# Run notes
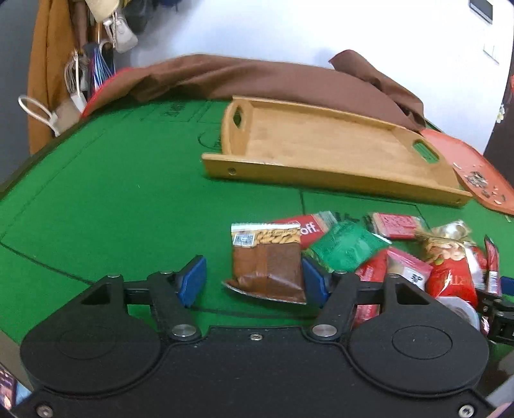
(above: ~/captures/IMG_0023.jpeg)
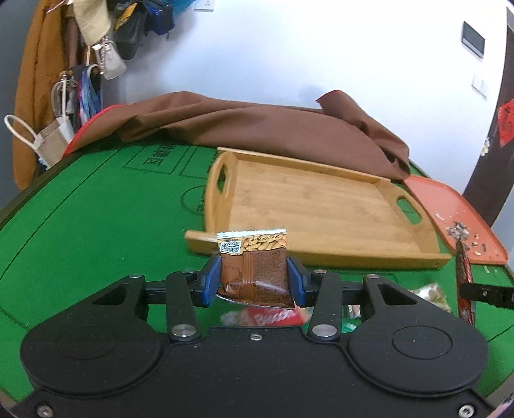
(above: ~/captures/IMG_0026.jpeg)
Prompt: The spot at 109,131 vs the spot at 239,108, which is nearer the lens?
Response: spot at 109,131

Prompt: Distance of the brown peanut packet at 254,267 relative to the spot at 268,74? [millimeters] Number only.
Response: 953

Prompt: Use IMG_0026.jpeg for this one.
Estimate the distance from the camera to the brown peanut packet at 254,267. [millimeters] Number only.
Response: 148

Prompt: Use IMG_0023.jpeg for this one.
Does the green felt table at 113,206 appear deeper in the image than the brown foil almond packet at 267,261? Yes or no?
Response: Yes

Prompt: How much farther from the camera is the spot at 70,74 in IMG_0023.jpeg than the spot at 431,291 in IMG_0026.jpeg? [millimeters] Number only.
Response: 337

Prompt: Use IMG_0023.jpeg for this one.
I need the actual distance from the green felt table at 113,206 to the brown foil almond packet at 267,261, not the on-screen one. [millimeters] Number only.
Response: 167

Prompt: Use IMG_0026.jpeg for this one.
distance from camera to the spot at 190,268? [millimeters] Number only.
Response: 239

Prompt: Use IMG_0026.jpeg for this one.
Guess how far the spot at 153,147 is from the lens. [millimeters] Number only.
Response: 474

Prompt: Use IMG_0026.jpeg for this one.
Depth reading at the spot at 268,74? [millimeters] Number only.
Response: 904

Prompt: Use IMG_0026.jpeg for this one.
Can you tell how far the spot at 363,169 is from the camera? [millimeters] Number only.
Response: 526

